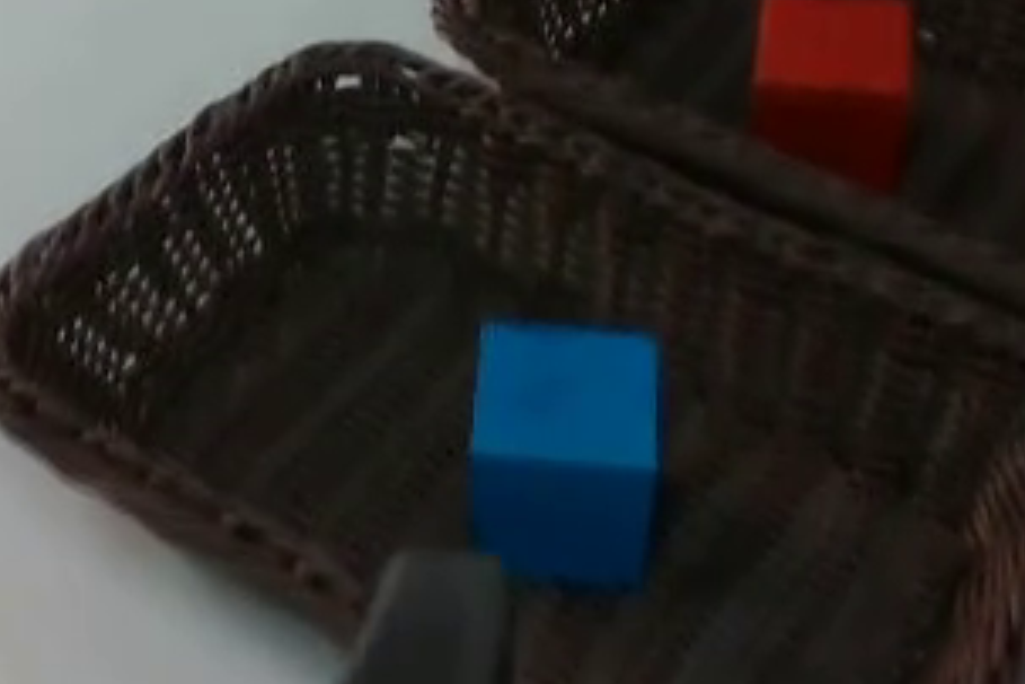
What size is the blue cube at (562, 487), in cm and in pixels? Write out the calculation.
Real span ≈ 6.8 cm
Edge pixels: (555, 581), (575, 331)
Span in the image = √((575 − 555)² + (581 − 331)²) = 251 px
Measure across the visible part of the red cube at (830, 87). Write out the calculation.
Real span ≈ 4.8 cm
Edge pixels: (757, 80), (911, 95)
Span in the image = √((911 − 757)² + (95 − 80)²) = 155 px
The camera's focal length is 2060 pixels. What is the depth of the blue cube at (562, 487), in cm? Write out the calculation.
Distance = focal length × real span / span in the image = 2060 × 6.8 / 251 = 55.8 cm
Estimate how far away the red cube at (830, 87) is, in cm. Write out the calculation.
Distance = focal length × real span / span in the image = 2060 × 4.8 / 155 = 63.8 cm
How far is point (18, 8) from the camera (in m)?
0.791
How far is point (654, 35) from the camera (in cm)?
75.3
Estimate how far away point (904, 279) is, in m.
0.588
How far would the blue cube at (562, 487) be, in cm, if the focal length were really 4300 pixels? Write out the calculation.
Distance = focal length × real span / span in the image = 4300 × 6.8 / 251 = 116.5 cm
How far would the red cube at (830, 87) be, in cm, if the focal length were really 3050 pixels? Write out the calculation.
Distance = focal length × real span / span in the image = 3050 × 4.8 / 155 = 94.5 cm
